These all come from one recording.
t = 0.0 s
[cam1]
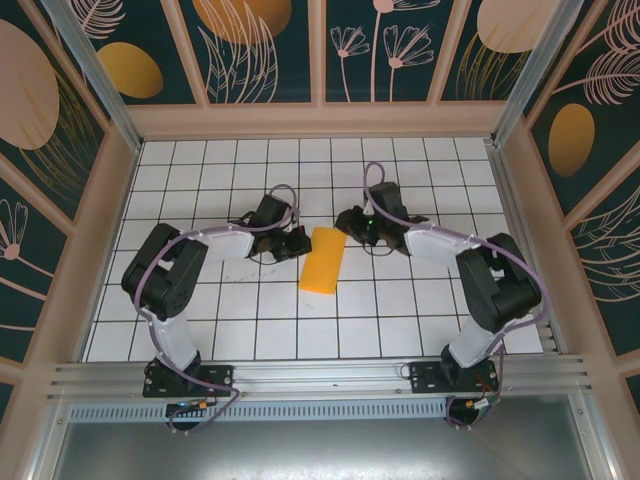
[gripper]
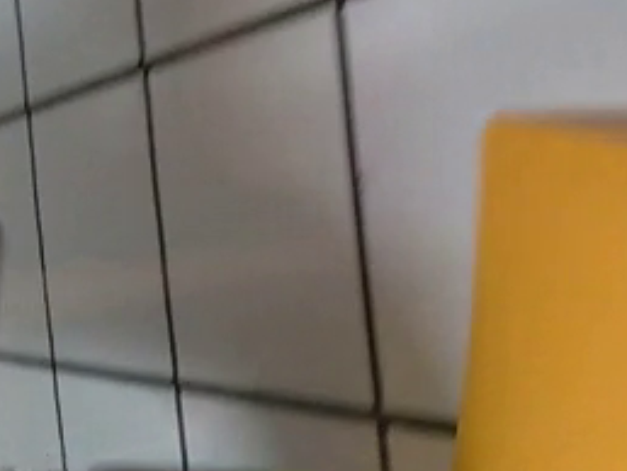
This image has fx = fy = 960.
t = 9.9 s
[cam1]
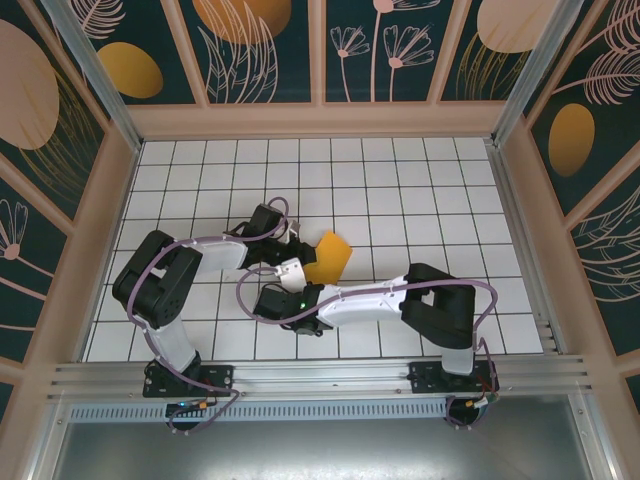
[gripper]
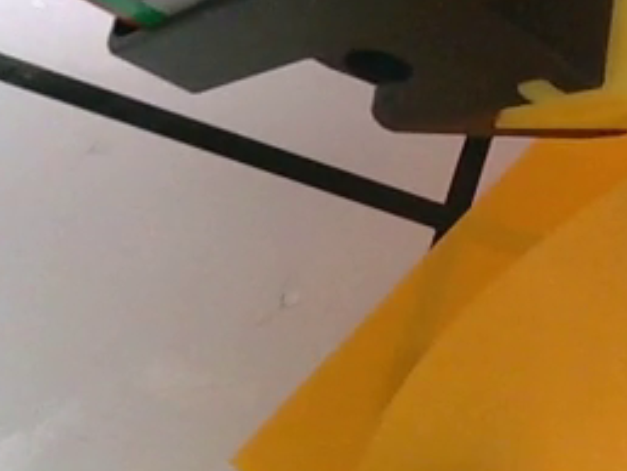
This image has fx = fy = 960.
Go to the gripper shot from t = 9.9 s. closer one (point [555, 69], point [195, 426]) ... point [555, 69]
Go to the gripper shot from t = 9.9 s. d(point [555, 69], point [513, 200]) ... 7 centimetres
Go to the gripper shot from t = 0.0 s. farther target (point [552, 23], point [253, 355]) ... point [253, 355]
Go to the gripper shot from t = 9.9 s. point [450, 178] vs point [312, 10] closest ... point [312, 10]
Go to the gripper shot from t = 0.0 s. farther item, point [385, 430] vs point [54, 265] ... point [54, 265]
